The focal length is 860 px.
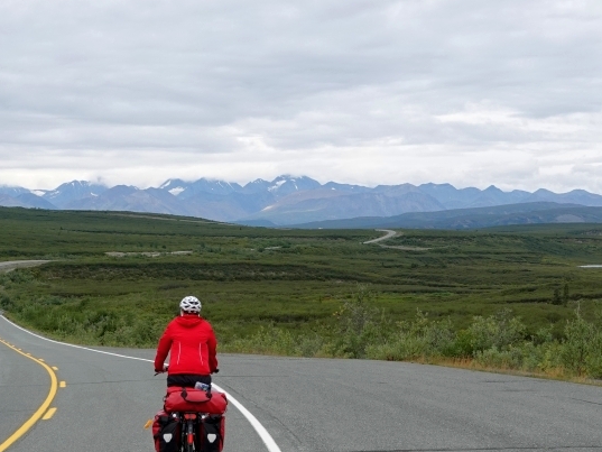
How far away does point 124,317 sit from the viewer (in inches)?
2028

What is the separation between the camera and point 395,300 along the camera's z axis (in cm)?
7929

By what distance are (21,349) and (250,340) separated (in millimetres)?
9353

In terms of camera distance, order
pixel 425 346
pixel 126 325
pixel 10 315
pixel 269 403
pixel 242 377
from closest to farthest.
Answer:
pixel 269 403 → pixel 242 377 → pixel 425 346 → pixel 126 325 → pixel 10 315

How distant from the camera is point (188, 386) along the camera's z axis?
29.0 feet

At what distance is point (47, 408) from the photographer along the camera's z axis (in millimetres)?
14528

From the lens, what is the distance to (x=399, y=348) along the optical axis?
1027 inches

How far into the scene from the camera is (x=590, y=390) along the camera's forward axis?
14621 millimetres

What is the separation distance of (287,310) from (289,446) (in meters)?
55.8

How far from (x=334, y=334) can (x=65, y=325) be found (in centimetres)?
1919

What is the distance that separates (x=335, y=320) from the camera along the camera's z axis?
56.7 meters

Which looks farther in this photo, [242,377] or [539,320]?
[539,320]

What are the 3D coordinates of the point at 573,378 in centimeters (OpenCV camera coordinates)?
(565, 317, 1728)

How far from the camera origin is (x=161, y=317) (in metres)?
52.5

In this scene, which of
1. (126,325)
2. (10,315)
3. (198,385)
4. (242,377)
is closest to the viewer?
(198,385)

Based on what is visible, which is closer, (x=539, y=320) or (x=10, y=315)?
(x=539, y=320)

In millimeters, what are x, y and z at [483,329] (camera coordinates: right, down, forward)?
(5720, 3238, 26429)

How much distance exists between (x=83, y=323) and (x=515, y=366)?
36.8 meters

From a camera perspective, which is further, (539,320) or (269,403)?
(539,320)

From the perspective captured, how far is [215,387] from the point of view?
16189 mm

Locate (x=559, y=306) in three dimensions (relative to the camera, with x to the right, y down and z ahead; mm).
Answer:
(19823, 6194, 64024)

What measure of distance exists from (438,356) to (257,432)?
1466 cm

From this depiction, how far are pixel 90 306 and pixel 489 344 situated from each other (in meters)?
48.6
